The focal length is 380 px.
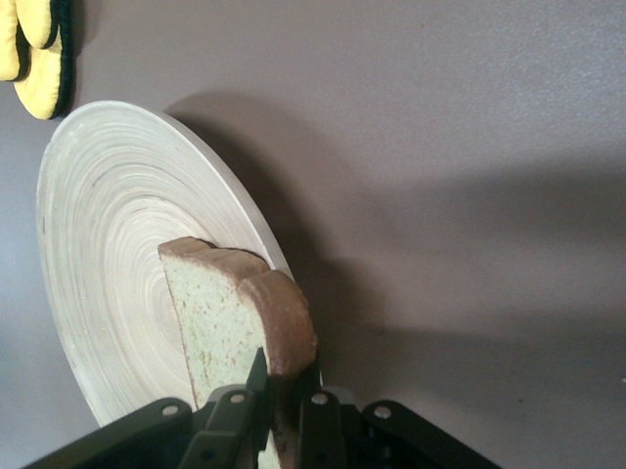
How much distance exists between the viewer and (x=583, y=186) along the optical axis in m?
0.13

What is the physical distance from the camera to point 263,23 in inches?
7.49

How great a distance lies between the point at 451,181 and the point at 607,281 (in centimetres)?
6.4

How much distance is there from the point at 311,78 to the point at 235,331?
12.3 centimetres

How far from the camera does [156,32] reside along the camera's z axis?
241mm

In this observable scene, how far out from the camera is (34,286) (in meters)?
0.50

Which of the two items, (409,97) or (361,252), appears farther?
(361,252)

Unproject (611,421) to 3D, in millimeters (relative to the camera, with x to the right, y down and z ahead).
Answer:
(108, 68, 137)

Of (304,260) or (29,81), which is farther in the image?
(29,81)

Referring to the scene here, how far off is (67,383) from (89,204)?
0.35 meters

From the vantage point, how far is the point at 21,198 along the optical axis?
456 mm

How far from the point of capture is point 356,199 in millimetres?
181

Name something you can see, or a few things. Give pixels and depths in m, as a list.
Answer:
- plate (99, 245): 0.308 m
- bread (231, 322): 0.165 m
- mitt (40, 49): 0.292 m

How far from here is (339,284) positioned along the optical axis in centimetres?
19.8

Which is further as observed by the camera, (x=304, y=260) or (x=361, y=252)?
(x=304, y=260)

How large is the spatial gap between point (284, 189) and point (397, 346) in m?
0.10

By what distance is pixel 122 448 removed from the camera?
0.10m

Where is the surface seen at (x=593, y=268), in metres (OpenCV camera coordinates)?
(0.097, 0.011, 0.130)
